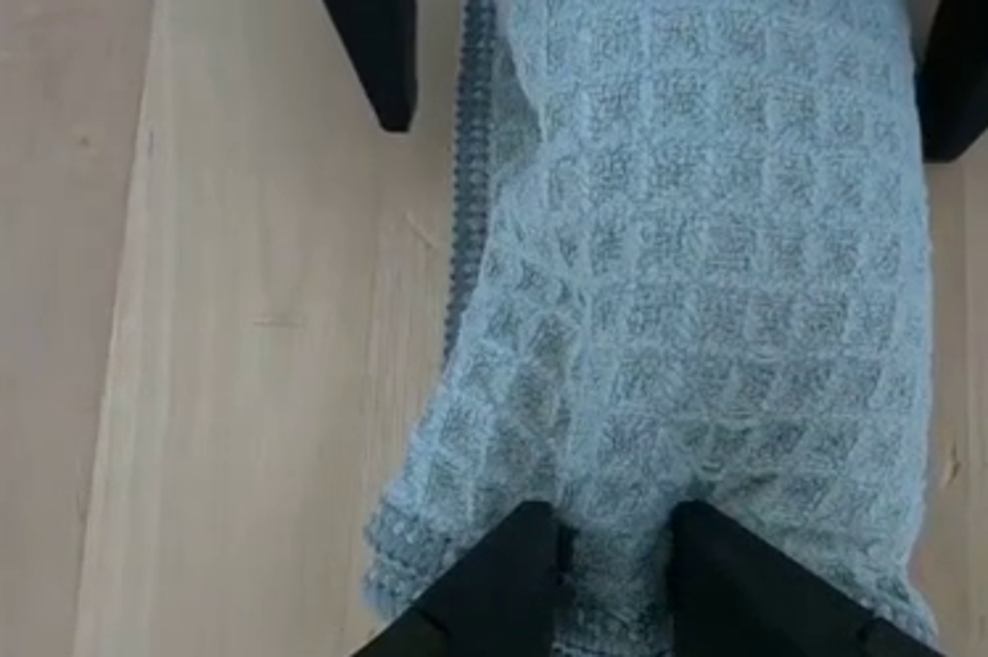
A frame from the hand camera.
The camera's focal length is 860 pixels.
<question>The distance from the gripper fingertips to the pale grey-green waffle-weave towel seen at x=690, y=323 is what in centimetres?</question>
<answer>3.1 centimetres.</answer>
